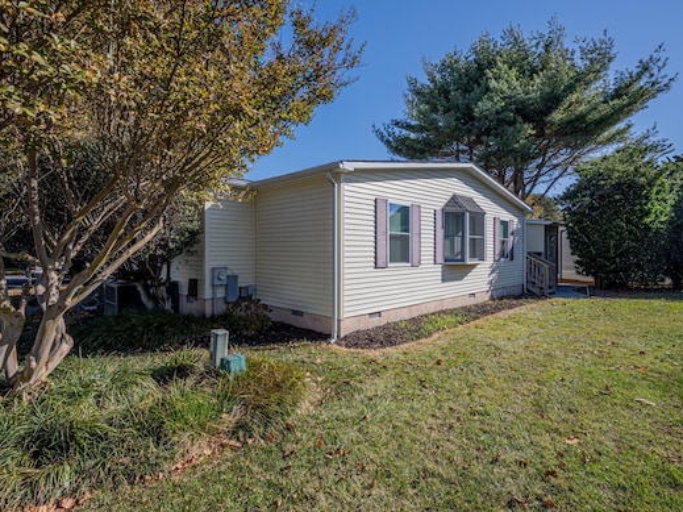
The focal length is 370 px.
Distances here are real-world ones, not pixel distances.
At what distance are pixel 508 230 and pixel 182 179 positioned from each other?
11.8m

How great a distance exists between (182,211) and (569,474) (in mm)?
7133

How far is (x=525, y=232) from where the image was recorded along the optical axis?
1414cm

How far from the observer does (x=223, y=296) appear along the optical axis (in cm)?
831

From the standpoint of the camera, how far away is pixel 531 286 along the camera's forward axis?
1399cm

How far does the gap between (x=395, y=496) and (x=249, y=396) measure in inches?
70.2

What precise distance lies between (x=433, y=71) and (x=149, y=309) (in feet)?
56.9

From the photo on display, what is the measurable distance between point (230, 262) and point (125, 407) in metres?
5.32

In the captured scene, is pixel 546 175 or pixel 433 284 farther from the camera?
pixel 546 175

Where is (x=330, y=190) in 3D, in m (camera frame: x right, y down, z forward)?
(-0.24, -1.31, 7.27)

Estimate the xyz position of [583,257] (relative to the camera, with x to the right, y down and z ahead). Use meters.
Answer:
(9.37, 0.03, 15.27)

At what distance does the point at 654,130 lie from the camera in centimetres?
1873

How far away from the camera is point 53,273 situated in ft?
11.8

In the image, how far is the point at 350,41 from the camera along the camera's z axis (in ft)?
15.9

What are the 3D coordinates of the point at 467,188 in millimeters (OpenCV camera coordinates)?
(3581, -1943, 10924)

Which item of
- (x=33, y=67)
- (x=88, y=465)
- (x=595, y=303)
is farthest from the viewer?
(x=595, y=303)

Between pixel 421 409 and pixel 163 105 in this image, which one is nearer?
pixel 163 105

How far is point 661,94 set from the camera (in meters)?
17.0

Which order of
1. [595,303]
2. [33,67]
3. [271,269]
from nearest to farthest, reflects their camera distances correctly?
[33,67] < [271,269] < [595,303]

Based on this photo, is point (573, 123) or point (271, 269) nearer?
point (271, 269)

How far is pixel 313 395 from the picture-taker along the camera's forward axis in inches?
177

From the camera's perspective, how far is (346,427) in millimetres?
3800

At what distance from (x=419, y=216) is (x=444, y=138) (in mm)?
10628
